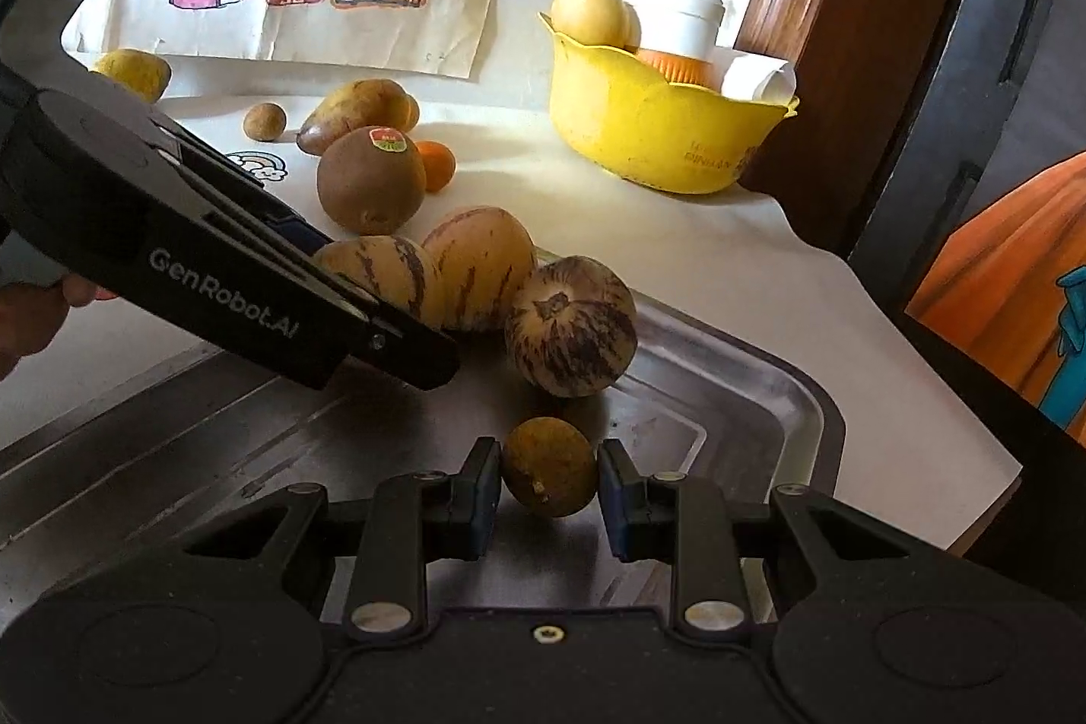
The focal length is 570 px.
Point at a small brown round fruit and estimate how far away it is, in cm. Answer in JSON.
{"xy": [547, 466], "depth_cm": 13.6}
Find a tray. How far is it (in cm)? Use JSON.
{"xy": [161, 462], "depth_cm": 14.1}
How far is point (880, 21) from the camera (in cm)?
43.5
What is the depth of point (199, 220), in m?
0.085
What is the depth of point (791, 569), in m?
0.072
